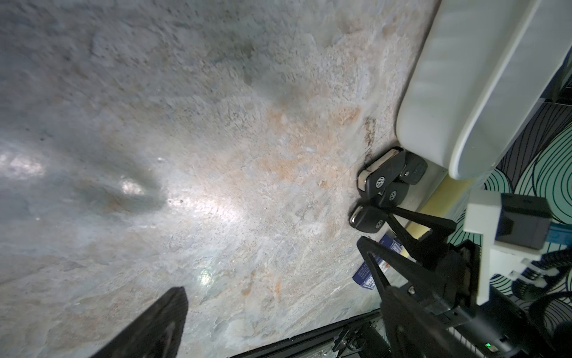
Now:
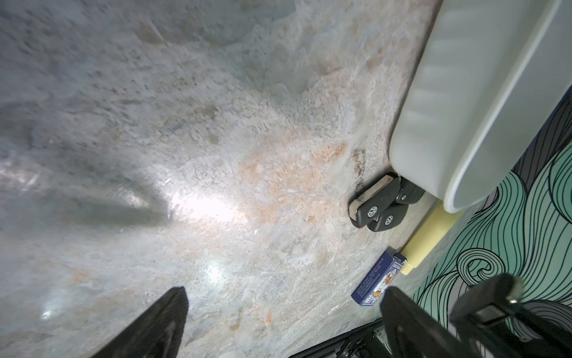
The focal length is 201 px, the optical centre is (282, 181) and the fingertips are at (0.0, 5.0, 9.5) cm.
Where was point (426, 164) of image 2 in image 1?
[432, 133]
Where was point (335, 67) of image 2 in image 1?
[356, 27]
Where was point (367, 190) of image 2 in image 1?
[375, 162]
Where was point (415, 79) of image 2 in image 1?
[423, 52]
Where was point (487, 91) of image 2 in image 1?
[492, 53]
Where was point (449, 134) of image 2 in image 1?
[456, 98]
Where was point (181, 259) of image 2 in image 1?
[206, 204]
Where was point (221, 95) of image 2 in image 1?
[259, 35]
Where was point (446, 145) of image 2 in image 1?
[453, 110]
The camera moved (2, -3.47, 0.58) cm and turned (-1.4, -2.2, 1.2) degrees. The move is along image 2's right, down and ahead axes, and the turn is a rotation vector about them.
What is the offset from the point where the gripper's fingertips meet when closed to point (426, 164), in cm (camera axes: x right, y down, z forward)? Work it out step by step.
Match in image 1: (432, 133)
Lens distortion: small
Without the rotation = (432, 133) rotated by (1.4, 2.2, -1.2) degrees = (444, 123)
Disparity in y = 123 - 164 = -41 px
Pixels from centre = 123 - 181 = -58 px
Depth = (focal length * move down - pixels from centre * move ahead) / disparity = (201 * (-3.47) - (-58) * 0.58) / (-41) = (-697.47 - (-33.64)) / (-41) = -663.83 / (-41) = 16.2 cm
Right of the camera = (x - centre x) * depth / focal length = (426 - 282) * 16.2 / 201 = 11.6 cm
Down from the camera = (y - centre y) * depth / focal length = (164 - 181) * 16.2 / 201 = -1.4 cm
From the fingertips = (right, down, depth) - fingertips = (11.6, -1.4, 16.2) - (0.0, 5.0, 9.5) = (11.6, -6.4, 6.7) cm
If I closed now, would that point be between the fingertips? no
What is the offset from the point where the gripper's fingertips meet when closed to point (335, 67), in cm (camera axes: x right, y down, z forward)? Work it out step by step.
Match in image 1: (356, 27)
Lens distortion: small
Without the rotation = (356, 27) rotated by (1.4, 2.2, -1.2) degrees = (363, 15)
Disparity in y = 15 - 67 = -52 px
Pixels from centre = 15 - 181 = -166 px
Depth = (focal length * move down - pixels from centre * move ahead) / disparity = (201 * (-3.47) - (-166) * 0.58) / (-52) = (-697.47 - (-96.28)) / (-52) = -601.19 / (-52) = 11.6 cm
Right of the camera: about 3.0 cm
Down from the camera: about -6.2 cm
From the fingertips = (right, down, depth) - fingertips = (3.0, -6.2, 11.6) - (0.0, 5.0, 9.5) = (3.0, -11.2, 2.1) cm
If I closed now, would that point be between the fingertips? no
